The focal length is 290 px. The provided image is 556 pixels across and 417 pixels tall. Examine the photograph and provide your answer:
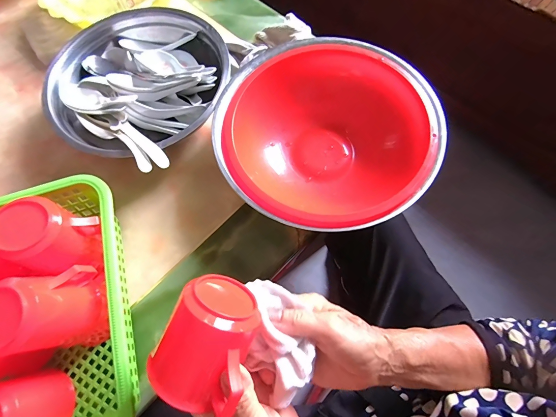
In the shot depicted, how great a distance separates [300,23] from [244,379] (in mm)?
501

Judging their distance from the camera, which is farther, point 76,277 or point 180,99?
point 180,99

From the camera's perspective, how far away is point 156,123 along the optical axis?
1.391 feet

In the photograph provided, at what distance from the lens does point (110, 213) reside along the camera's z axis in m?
0.336

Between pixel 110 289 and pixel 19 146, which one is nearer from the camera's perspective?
pixel 110 289

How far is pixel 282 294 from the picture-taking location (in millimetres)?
267

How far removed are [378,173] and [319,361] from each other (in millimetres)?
241

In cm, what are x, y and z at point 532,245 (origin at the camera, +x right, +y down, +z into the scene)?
(80.6, 11.8, 93.4)

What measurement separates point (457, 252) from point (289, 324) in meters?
0.777

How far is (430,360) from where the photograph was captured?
0.263 metres

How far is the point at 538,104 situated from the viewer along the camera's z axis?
74.5 cm

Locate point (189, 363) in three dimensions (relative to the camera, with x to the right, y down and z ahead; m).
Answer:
(-0.068, 0.119, 0.227)

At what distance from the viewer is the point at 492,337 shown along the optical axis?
0.938 feet

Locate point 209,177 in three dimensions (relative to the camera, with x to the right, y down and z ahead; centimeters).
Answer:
(-9.8, -4.4, 42.2)

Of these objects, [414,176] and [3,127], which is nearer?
[414,176]

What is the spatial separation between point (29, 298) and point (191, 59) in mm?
390

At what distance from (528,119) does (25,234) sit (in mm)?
1072

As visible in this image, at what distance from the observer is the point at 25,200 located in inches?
11.40

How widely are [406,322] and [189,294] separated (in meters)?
0.354

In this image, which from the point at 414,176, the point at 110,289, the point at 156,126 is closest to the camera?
the point at 110,289

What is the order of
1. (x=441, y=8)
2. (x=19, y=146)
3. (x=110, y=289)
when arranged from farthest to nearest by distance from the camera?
(x=441, y=8), (x=19, y=146), (x=110, y=289)

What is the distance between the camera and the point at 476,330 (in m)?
0.297

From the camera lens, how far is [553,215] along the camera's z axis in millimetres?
874
